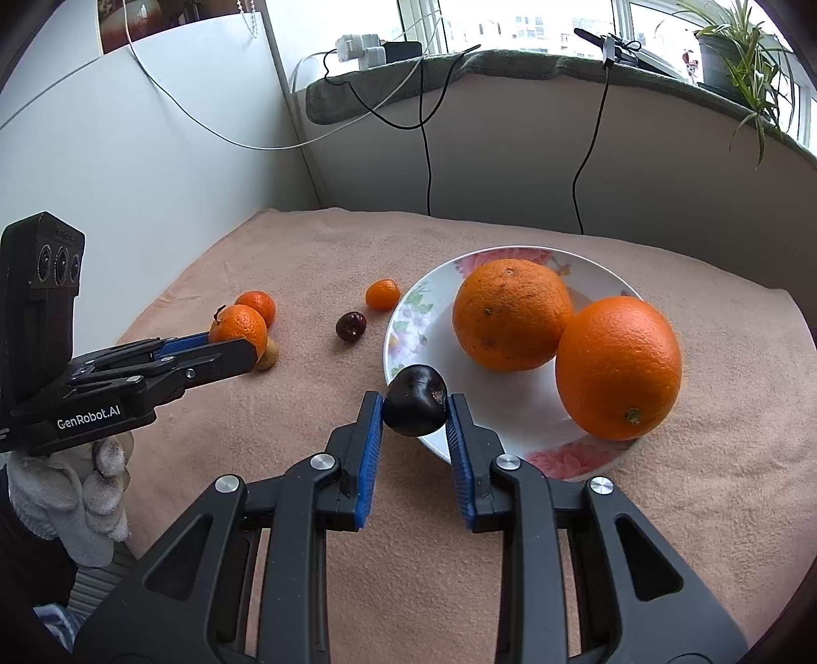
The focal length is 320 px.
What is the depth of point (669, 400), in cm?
9.1
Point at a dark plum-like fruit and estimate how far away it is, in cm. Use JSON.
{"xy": [415, 392], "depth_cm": 11.0}
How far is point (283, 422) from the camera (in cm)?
19.3
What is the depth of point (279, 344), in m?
0.25
